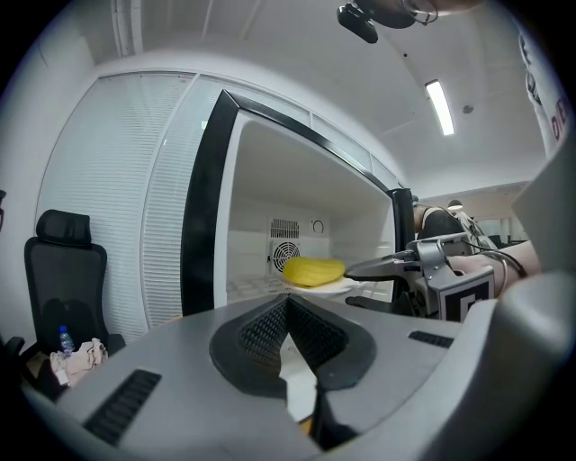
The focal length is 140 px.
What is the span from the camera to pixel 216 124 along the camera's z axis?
8.2 centimetres

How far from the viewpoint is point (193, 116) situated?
2.071ft

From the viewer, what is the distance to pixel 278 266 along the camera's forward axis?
0.320 meters

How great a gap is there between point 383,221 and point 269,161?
300 millimetres

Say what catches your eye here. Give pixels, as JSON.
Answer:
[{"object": "white plate", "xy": [315, 286]}]

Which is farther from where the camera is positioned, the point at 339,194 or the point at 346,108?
the point at 346,108

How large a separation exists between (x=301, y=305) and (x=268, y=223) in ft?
0.827

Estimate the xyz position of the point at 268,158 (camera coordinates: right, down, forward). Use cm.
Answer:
(-2.3, -8.4, 15.1)

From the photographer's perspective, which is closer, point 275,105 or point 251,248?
point 251,248

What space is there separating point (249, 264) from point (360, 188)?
0.276 meters

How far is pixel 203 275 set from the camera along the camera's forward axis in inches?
2.95

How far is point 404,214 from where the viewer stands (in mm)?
268

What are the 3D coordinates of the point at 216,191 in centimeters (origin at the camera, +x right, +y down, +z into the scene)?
(-4.8, -2.5, 8.3)

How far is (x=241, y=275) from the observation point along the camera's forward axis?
278 millimetres

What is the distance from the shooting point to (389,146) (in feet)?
6.624

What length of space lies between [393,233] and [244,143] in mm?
350

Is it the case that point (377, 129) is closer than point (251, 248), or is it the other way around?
point (251, 248)

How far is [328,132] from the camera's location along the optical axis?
3.968ft
